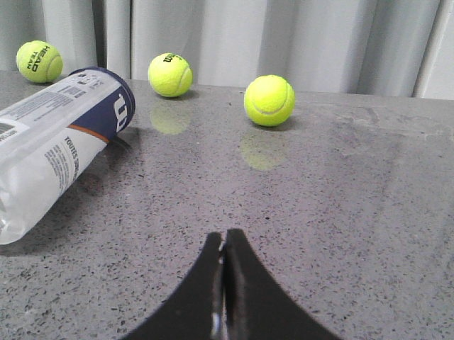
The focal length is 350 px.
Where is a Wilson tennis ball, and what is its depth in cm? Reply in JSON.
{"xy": [268, 95], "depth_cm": 43.1}
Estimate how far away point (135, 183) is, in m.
0.310
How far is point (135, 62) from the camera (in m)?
0.637
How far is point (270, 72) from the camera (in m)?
0.652
